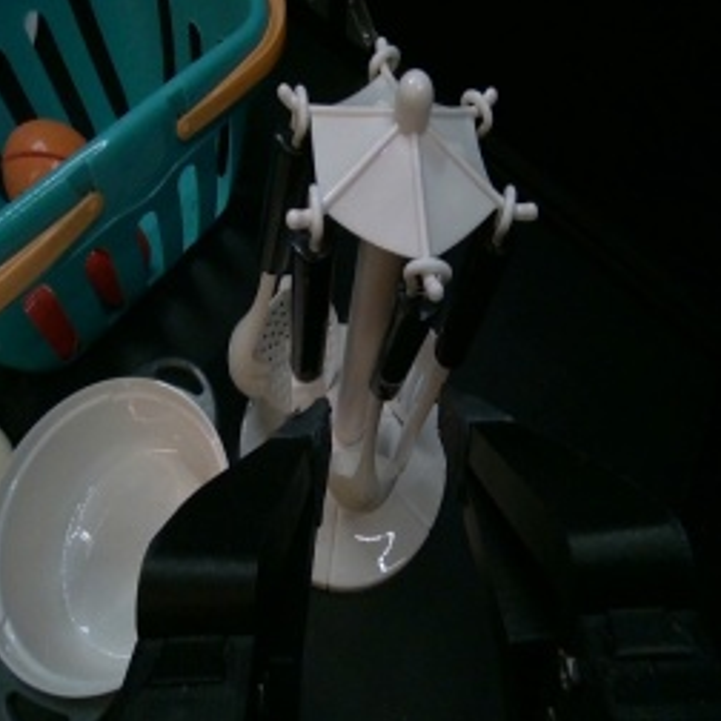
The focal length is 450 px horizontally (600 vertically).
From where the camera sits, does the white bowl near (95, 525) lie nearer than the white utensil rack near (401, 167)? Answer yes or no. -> No
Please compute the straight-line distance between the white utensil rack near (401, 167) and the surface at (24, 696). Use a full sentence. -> The distance separating the white utensil rack near (401, 167) and the surface at (24, 696) is roughly 238 millimetres.
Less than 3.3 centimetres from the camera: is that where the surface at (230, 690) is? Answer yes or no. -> No
